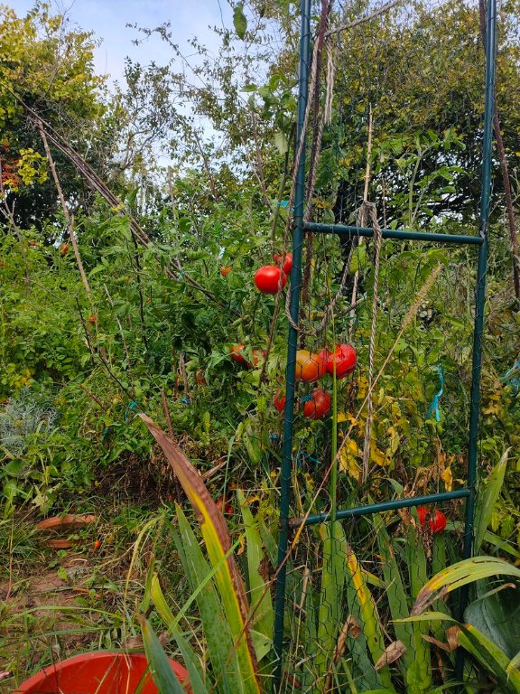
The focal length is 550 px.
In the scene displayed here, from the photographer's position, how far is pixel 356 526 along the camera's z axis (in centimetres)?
162

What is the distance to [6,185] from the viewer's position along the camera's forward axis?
7266mm

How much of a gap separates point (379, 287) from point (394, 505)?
65cm

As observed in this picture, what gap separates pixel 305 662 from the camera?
1323 mm

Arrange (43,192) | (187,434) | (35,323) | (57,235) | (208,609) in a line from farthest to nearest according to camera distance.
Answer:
(43,192), (57,235), (35,323), (187,434), (208,609)

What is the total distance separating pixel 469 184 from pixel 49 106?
5188 millimetres

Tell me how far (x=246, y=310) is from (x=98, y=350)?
0.83 metres

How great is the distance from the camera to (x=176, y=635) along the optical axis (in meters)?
1.06

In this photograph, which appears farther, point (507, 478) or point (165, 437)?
point (507, 478)

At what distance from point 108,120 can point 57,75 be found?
1293mm

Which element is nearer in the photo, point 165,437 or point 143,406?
point 165,437

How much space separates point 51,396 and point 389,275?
6.15 feet

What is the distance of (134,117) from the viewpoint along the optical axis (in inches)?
287

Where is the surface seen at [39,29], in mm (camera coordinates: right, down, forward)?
(-2961, -4257, 7344)

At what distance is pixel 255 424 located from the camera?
172 centimetres

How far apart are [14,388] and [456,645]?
2325mm

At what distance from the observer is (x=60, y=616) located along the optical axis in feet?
5.82

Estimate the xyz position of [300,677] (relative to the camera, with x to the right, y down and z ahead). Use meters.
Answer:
(0.10, 0.80, 1.33)

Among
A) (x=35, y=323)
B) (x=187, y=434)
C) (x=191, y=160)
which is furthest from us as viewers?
(x=191, y=160)

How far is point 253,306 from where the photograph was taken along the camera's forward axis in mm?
1974

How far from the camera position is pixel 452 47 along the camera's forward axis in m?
3.26

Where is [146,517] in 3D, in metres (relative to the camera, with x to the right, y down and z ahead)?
(-0.46, 0.69, 2.22)
